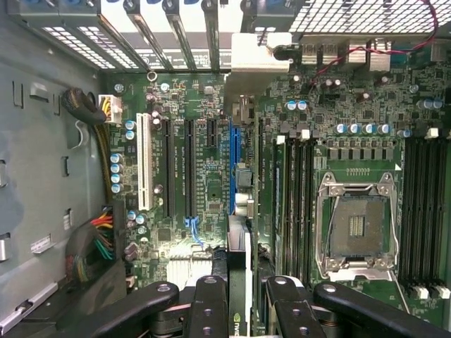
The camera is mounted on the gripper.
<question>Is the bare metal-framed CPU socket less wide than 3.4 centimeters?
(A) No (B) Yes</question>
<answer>A</answer>
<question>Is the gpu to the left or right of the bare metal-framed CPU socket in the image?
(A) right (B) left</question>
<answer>B</answer>
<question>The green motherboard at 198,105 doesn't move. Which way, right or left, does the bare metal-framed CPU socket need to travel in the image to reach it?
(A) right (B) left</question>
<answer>B</answer>
